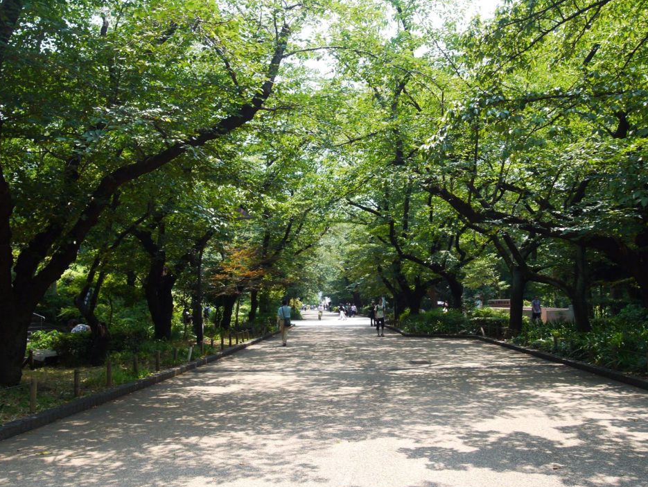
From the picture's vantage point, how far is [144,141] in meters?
9.02

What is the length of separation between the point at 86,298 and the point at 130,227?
843cm

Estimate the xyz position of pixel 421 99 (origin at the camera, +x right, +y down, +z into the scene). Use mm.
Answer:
(3190, -4696, 18056)

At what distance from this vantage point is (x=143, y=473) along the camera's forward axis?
5379mm

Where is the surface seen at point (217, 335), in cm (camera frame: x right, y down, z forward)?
(-491, 426, 2535)

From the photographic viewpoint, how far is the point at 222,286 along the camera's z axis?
23.1m

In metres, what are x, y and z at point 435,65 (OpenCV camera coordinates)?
(3.38, -5.39, 16.77)

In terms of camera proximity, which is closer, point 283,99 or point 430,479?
point 430,479

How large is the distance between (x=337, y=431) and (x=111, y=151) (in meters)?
6.95

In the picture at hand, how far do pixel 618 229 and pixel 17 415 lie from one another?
12058 mm

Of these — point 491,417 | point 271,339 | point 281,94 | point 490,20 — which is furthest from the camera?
point 271,339

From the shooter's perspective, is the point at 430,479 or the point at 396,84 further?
the point at 396,84

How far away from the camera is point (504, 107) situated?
27.5 feet

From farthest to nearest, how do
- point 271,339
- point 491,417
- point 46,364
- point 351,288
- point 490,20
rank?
point 351,288
point 271,339
point 46,364
point 490,20
point 491,417

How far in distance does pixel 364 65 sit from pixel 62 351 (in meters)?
12.3

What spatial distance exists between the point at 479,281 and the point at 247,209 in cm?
2675

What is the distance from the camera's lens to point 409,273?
3007 centimetres

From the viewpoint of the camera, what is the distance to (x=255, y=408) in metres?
8.95

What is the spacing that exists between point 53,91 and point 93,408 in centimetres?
537

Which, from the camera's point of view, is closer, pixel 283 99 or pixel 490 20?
pixel 490 20

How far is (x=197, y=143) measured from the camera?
414 inches

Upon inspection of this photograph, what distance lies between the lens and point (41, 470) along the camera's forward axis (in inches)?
220

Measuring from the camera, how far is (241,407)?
9099mm
